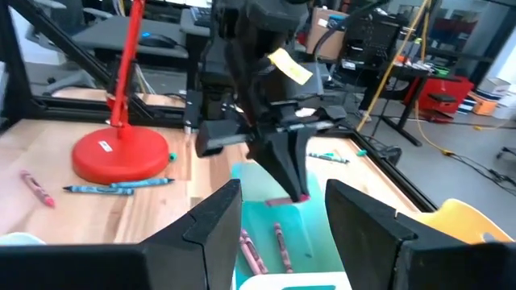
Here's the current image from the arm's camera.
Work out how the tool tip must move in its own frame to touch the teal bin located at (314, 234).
2.4 inches to the right / 7.8 inches down / 8.3 inches forward.
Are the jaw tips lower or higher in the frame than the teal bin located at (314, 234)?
Higher.
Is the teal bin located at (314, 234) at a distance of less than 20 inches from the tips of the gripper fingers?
Yes.
